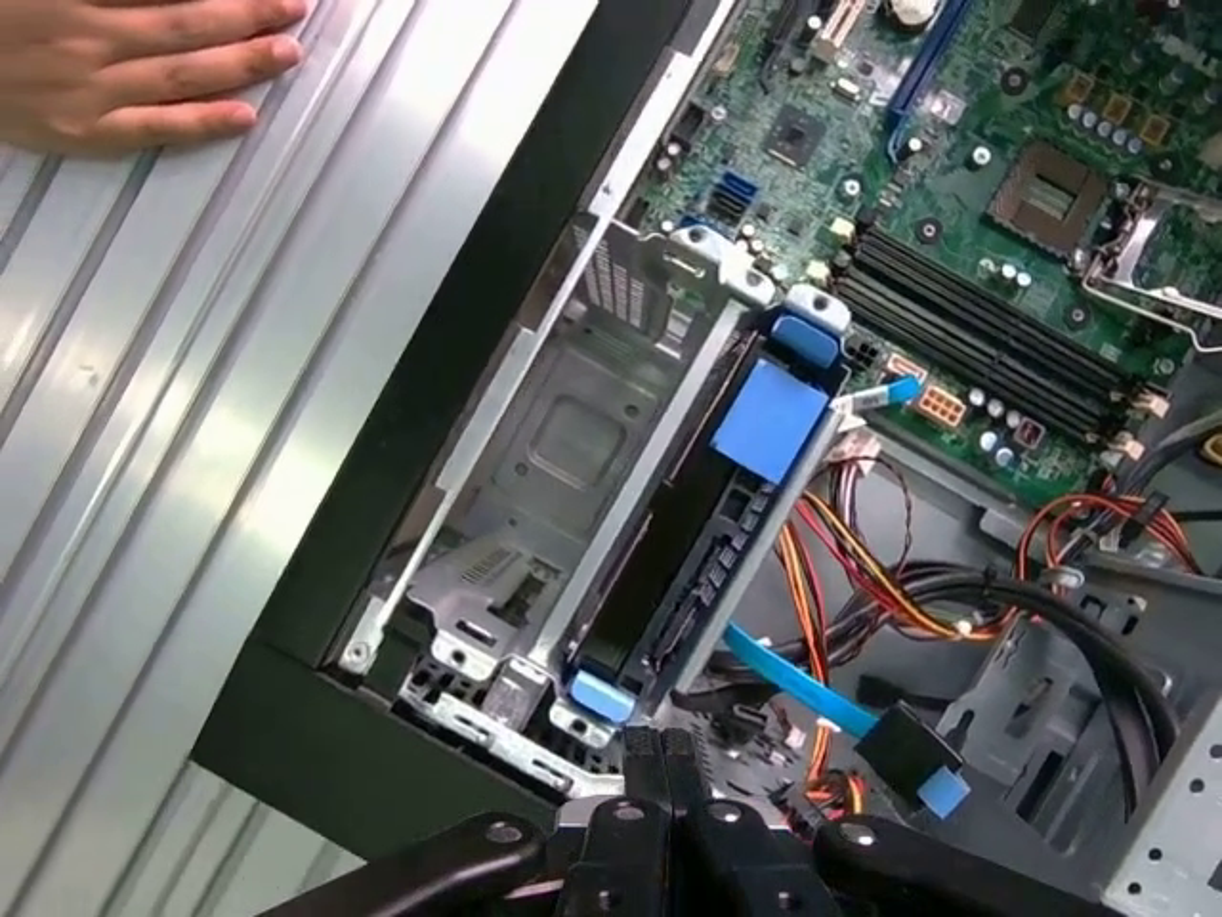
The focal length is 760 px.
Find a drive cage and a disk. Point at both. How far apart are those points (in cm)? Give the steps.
Drive cage: at (545, 432), depth ≈ 34.9 cm
Disk: at (688, 545), depth ≈ 19.8 cm
Gap across the image ≈ 6.3 cm
Depth gap = 34.9 - 19.8 = 15.1 cm
Straight-line distance = √(gap across the image² + depth gap²) = √(6.3² + 15.1²) = 16.4 cm
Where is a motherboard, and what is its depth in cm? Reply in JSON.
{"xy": [955, 172], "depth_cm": 32.8}
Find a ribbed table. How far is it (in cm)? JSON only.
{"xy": [172, 440], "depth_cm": 35.7}
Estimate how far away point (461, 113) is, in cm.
35.2
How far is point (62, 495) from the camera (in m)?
0.358
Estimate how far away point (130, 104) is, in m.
0.330
